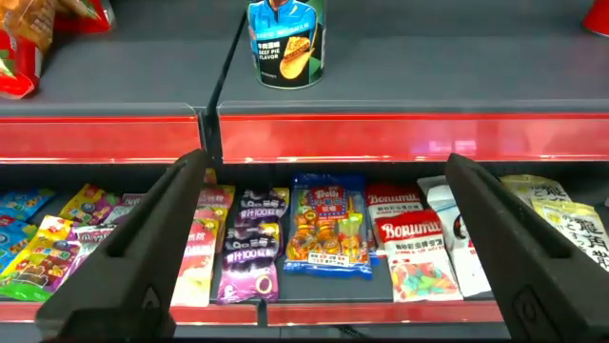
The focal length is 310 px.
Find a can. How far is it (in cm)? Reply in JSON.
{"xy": [286, 27], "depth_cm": 23.7}
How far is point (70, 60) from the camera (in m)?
0.326
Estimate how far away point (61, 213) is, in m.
0.671
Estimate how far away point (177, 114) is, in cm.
25.3
